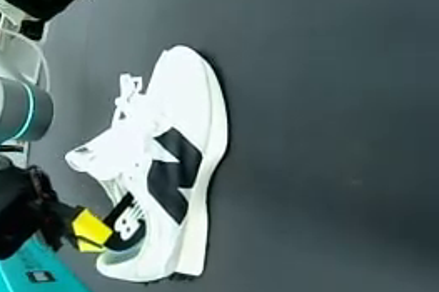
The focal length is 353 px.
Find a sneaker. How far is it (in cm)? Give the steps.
Location: (162, 149)
Edge pixels: (75, 148), (213, 174)
Size in the image = √((213 − 75)² + (174 − 148)²) = 140 px
Actual size ≈ 15.8 cm
Distance = focal length × actual size ÷ size in the image = 353 × 15.8 ÷ 140 = 39.8 cm
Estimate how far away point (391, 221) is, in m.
0.25
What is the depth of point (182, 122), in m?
0.39
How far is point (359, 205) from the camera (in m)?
0.28
